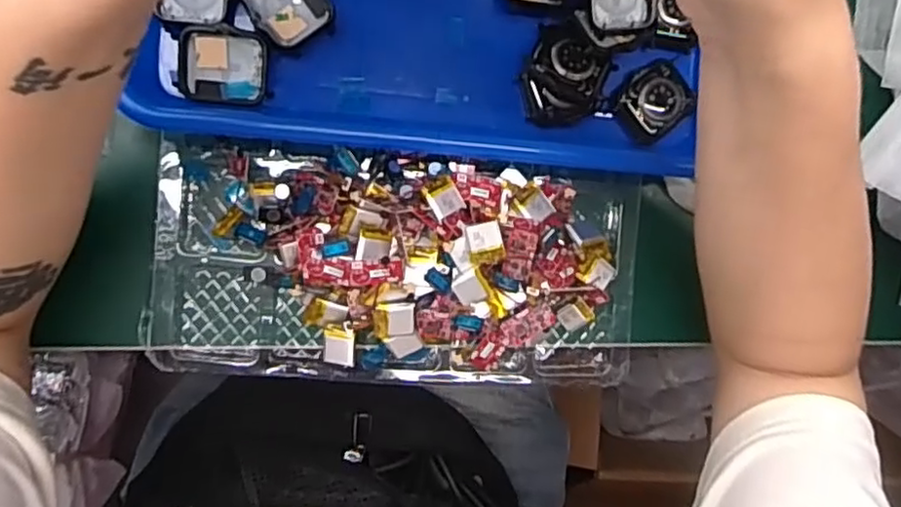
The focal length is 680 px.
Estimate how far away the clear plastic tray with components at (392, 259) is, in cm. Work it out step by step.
Endpoints: (153, 253), (634, 281)
Physical size ≈ 25.8 cm
Size in the image = √((634 - 153)² + (281 - 253)²) = 482 px
Distance = focal length × physical size / size in the image = 680 × 25.8 / 482 = 36.4 cm
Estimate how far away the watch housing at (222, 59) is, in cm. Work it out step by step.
Endpoints: (177, 64), (267, 64)
Physical size ≈ 4.5 cm
Size in the image = 267 - 177 = 90 px
Distance = focal length × physical size / size in the image = 680 × 4.5 / 90 = 34.0 cm
